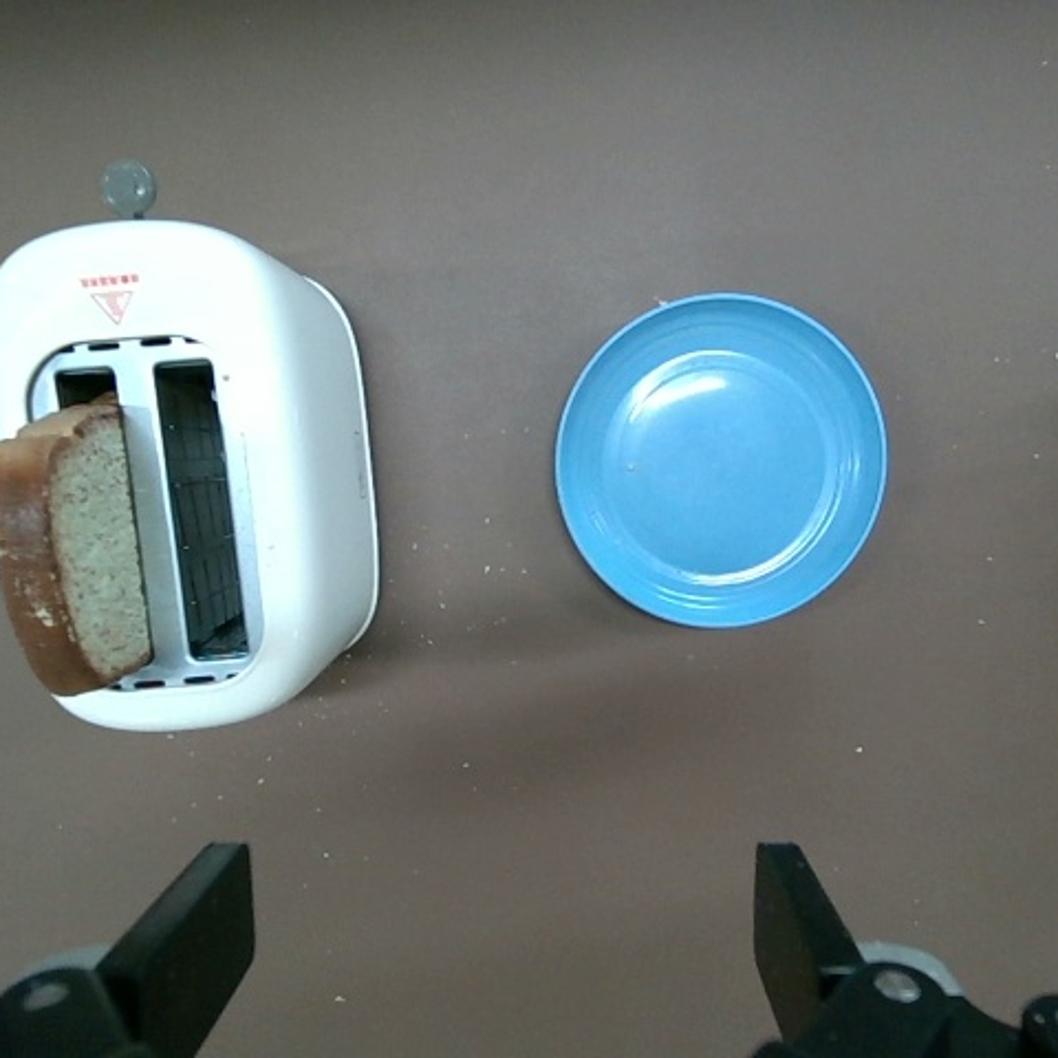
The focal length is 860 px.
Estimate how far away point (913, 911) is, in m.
0.57
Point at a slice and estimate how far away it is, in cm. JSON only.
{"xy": [60, 483], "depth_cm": 30.3}
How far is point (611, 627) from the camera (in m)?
0.54
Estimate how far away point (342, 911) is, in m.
0.56
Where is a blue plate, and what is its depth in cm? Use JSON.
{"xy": [721, 435], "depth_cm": 52.4}
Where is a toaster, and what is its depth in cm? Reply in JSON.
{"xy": [223, 351], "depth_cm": 35.8}
